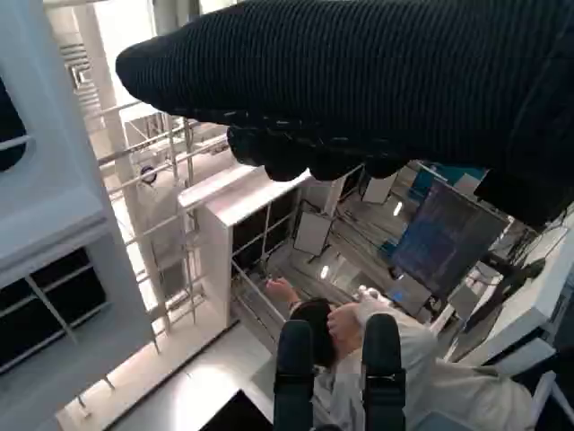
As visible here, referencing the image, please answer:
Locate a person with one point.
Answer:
(359, 358)

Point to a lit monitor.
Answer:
[439, 238]

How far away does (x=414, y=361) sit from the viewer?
0.87 metres

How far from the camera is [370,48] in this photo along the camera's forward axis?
0.199 ft
